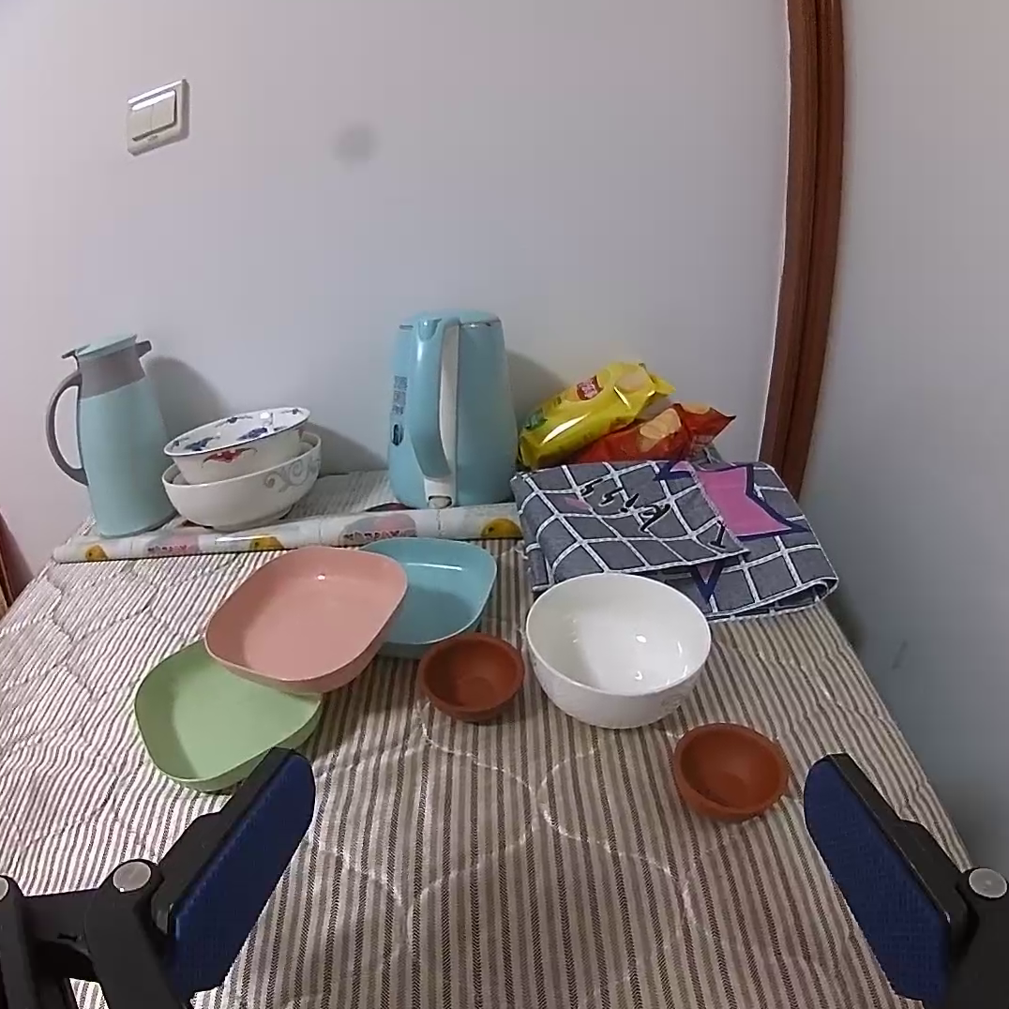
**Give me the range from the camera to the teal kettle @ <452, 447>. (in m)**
0.550 m

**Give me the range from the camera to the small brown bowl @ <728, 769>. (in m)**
0.341 m

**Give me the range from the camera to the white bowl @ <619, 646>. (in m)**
0.418 m

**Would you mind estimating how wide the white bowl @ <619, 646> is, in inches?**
4.7 in

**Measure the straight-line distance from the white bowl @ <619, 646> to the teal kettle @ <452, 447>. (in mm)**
269 mm

